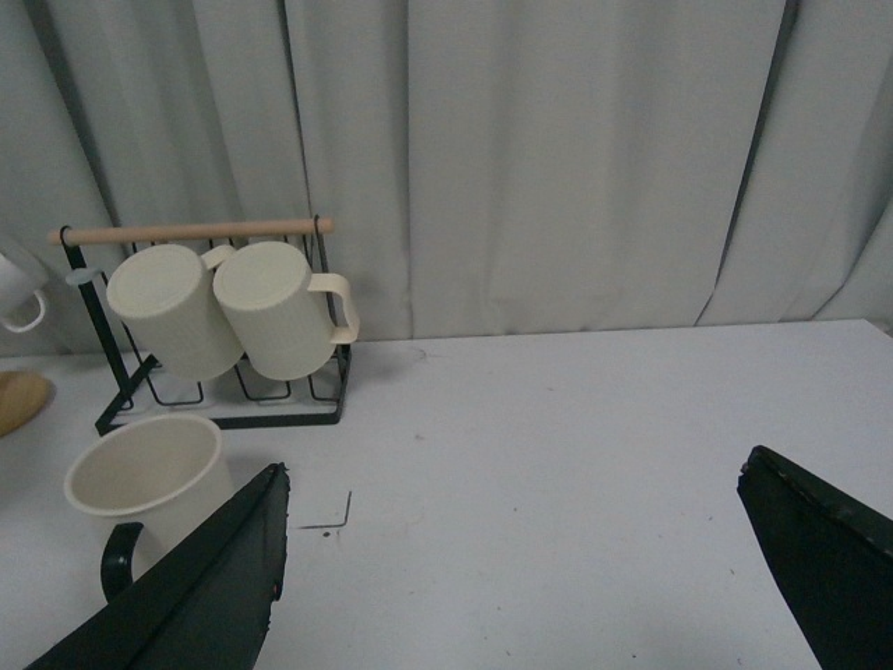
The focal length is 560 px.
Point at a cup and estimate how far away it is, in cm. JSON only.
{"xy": [268, 292], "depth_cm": 42.5}
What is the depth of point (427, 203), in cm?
53.9
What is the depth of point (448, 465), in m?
0.474
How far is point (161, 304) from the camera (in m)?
0.420
